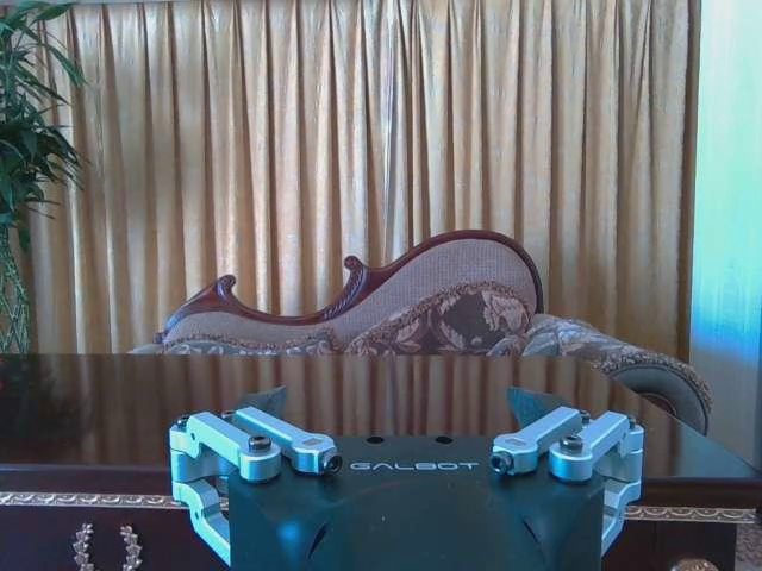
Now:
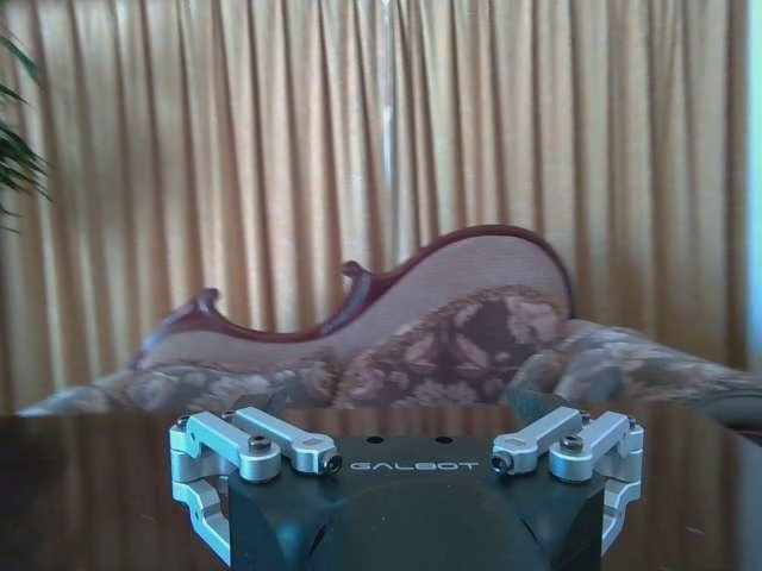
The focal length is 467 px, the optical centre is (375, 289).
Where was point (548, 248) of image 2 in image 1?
[522, 252]
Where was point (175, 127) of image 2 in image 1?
[196, 129]
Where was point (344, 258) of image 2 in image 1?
[345, 253]
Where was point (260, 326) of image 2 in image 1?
[266, 310]
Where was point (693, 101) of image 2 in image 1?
[656, 128]
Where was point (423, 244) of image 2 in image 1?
[414, 244]
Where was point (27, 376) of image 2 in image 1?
[52, 349]
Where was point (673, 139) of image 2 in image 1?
[638, 161]
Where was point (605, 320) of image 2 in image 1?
[572, 317]
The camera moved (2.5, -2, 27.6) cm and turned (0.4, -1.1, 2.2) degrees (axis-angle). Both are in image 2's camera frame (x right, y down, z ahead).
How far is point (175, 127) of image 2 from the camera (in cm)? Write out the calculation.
In image 1: (196, 129)
Lens distortion: small
Without the rotation = (196, 129) rotated by (-0.4, 1.1, -2.2) degrees = (201, 141)
Shift in x = 201 - 175 = 26 px
Pixels from centre = 201 - 375 = -174 px
Depth = (focal length * move right - pixels from centre * move ahead) / shift = (467 * 2.5 - (-174) * 27.6) / 26 = (1167.5 - (-4802.4)) / 26 = 5969.9 / 26 = 229.6 cm
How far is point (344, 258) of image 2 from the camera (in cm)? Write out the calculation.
In image 1: (345, 253)
Lens distortion: small
Without the rotation = (345, 253) rotated by (-0.4, 1.1, -2.2) degrees = (353, 257)
Shift in x = 353 - 344 = 9 px, too small to triangulate
Estimated depth ≈ 226.3 cm
